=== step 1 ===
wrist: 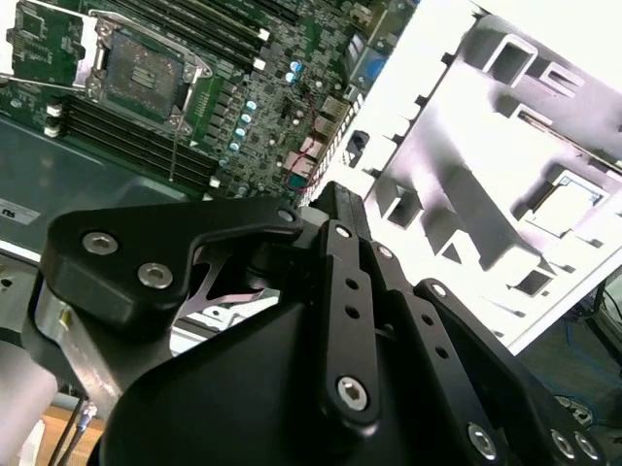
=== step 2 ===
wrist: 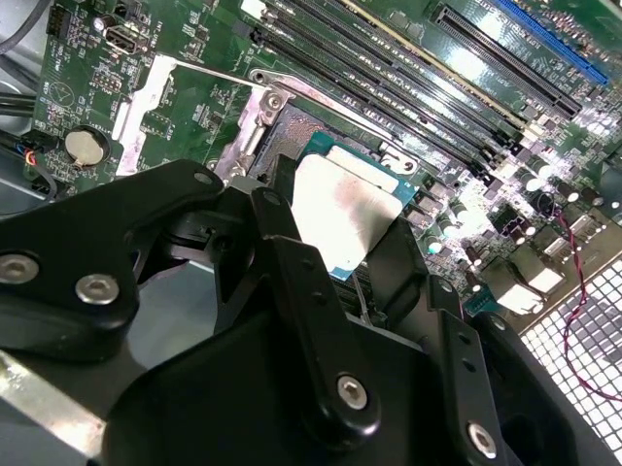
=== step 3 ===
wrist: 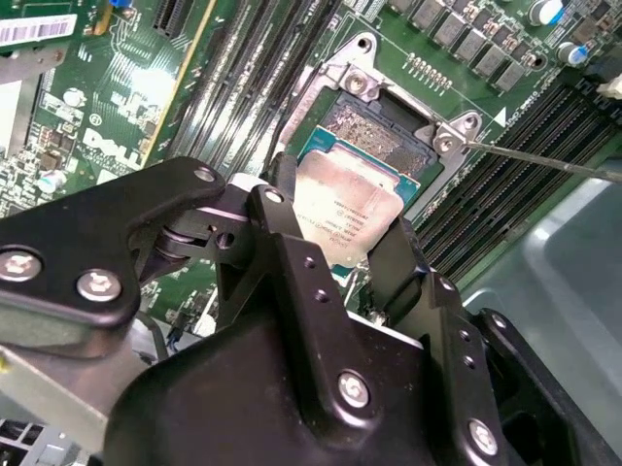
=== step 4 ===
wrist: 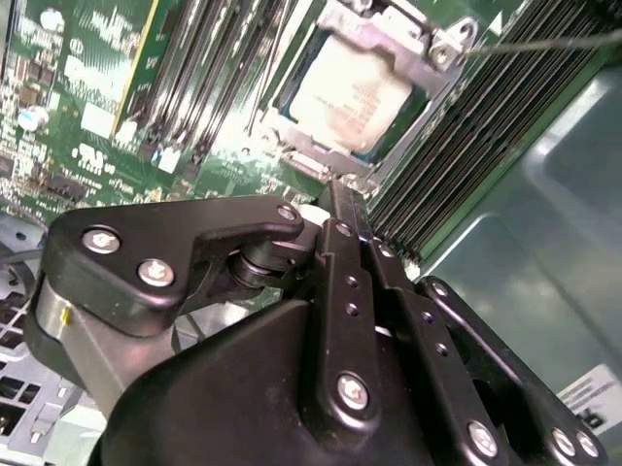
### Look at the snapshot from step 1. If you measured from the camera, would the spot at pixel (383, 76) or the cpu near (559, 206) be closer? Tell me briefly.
The spot at pixel (383, 76).

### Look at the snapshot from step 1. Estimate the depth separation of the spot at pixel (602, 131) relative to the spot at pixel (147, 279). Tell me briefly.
I'd say 273 mm.

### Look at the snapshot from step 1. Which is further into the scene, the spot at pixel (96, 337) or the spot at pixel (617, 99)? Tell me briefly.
The spot at pixel (617, 99) lies farther out.

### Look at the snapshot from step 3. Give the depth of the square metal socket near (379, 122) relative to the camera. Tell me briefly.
Close to 164 mm.

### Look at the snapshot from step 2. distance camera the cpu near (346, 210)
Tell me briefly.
Somewhere near 152 mm.

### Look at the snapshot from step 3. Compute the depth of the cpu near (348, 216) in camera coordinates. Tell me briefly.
Its depth is about 152 mm.

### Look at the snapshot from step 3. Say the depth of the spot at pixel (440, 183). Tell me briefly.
Somewhere near 179 mm.

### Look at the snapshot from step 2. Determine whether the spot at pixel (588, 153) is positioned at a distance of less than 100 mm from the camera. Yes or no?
no

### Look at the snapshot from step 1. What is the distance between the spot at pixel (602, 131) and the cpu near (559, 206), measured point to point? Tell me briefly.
Roughly 75 mm in a straight line.

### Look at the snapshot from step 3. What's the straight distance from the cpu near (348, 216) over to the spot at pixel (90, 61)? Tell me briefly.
Looks like 124 mm.

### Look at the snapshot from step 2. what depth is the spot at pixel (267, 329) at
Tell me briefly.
Looks like 77 mm.

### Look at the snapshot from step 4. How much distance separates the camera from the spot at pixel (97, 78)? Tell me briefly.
Its depth is about 168 mm.

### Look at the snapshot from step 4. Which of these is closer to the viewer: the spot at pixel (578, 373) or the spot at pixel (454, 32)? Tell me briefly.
That would be the spot at pixel (578, 373).

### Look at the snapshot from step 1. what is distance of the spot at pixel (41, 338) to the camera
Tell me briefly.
Estimated at 82 mm.

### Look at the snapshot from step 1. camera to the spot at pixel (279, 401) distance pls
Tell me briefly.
The spot at pixel (279, 401) sits about 66 mm away.

